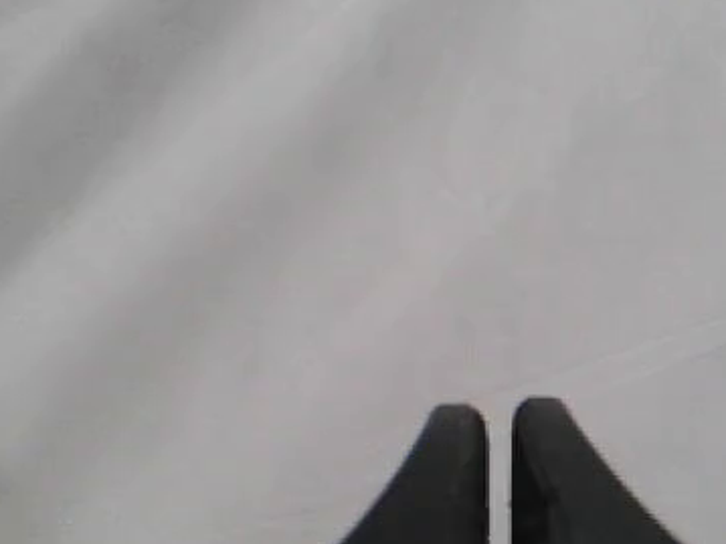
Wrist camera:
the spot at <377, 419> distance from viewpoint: 74.5 cm
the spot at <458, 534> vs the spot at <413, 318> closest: the spot at <458, 534>
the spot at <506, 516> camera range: 11.7 cm
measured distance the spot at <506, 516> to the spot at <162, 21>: 75.6 cm
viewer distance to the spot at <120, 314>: 79.4 cm
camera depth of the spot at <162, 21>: 81.5 cm
